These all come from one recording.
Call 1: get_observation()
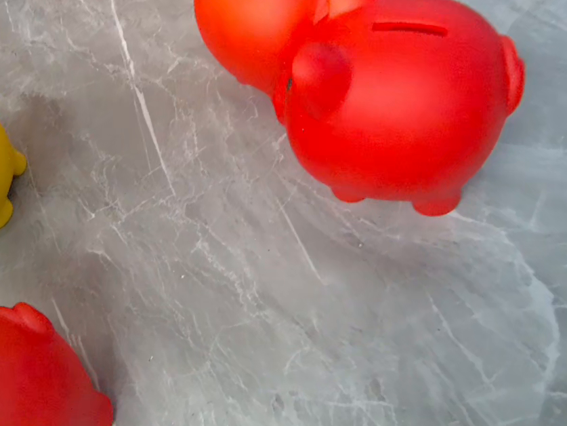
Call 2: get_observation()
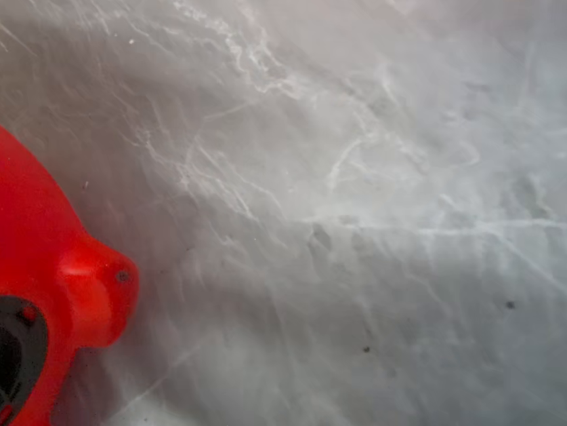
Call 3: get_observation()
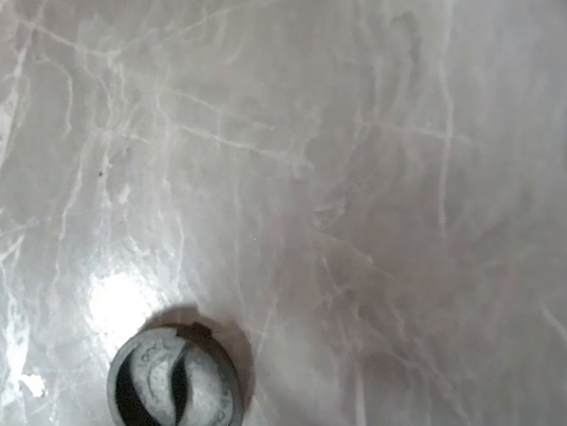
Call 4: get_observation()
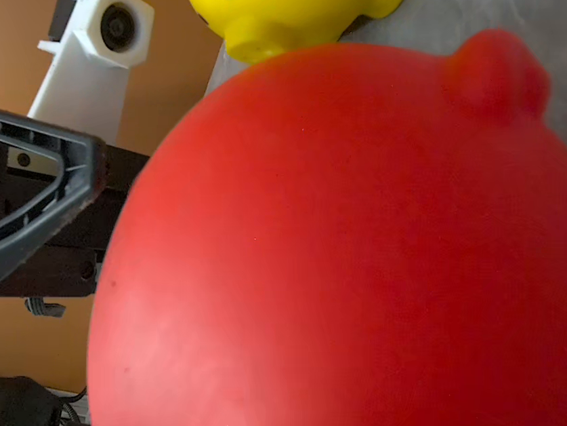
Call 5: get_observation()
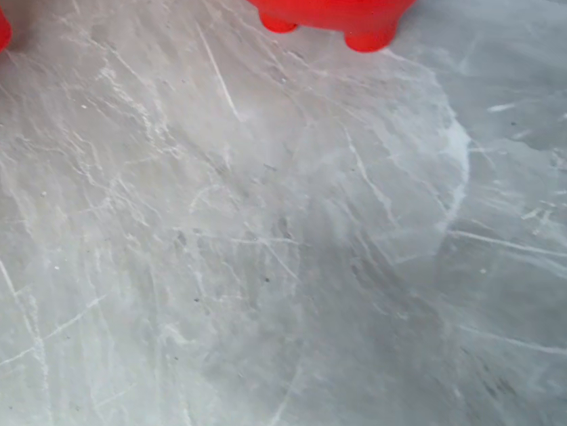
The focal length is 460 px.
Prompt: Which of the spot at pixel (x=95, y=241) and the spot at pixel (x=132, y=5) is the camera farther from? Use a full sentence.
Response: Of the two, the spot at pixel (x=95, y=241) and the spot at pixel (x=132, y=5), the farther is the spot at pixel (x=132, y=5).

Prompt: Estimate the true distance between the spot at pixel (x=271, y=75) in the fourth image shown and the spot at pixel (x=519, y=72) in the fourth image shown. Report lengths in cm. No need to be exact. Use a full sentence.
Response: Taking depth into account, the spot at pixel (x=271, y=75) in the fourth image shown and the spot at pixel (x=519, y=72) in the fourth image shown are 4 cm apart.

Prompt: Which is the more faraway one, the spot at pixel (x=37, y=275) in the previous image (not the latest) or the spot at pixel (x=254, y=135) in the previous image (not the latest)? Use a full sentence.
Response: Given the spot at pixel (x=37, y=275) in the previous image (not the latest) and the spot at pixel (x=254, y=135) in the previous image (not the latest), the farther one from the lens is the spot at pixel (x=37, y=275) in the previous image (not the latest).

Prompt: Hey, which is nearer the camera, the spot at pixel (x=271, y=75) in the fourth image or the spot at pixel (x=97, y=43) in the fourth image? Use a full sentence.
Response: In the comparison between the spot at pixel (x=271, y=75) in the fourth image and the spot at pixel (x=97, y=43) in the fourth image, the closer to the camera is the spot at pixel (x=271, y=75) in the fourth image.

